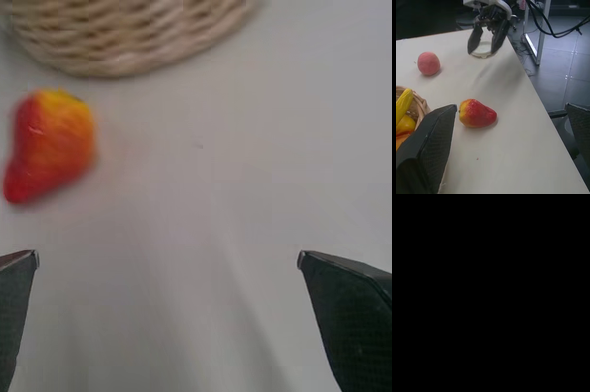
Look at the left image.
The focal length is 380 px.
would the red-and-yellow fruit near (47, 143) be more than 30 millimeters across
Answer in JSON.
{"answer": true}
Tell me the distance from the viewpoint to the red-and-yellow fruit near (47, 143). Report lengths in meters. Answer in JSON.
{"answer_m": 0.196}
